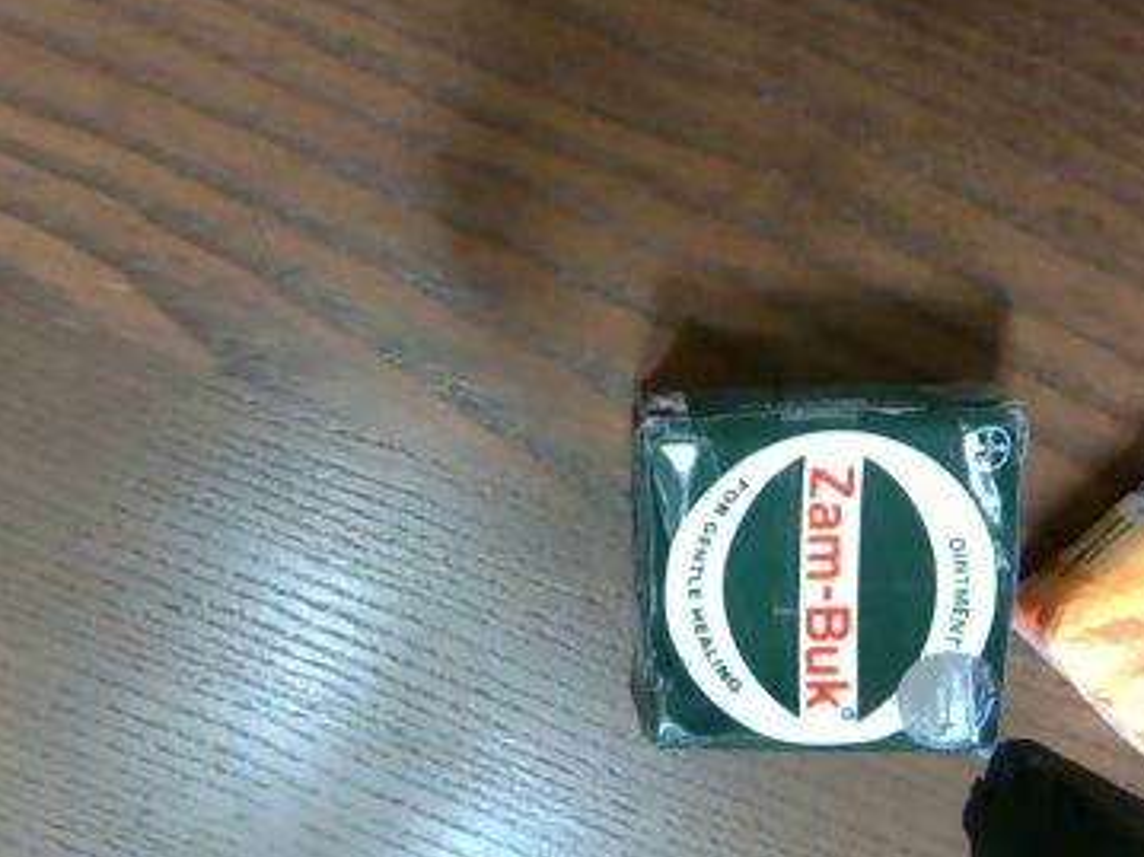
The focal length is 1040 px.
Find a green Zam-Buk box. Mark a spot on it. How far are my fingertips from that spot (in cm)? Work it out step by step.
Where the fingertips would meet: pixel (451, 805), depth ~ 9.5 cm
Green Zam-Buk box: pixel (823, 498), depth ~ 17.2 cm
Forward = object depth - fingertip depth = 17.2 - 9.5 = 7.7 cm
Right of the fingertips ~ 6.1 cm
Down from the fingertips ~ -2.4 cm
Distance = sqrt(forward**2 + right**2 + down**2) = sqrt(7.7**2 + 6.1**2 + (-2.4)**2) = 10.1 cm
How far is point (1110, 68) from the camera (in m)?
0.178
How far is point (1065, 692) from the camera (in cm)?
20.0
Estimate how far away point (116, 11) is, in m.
0.195
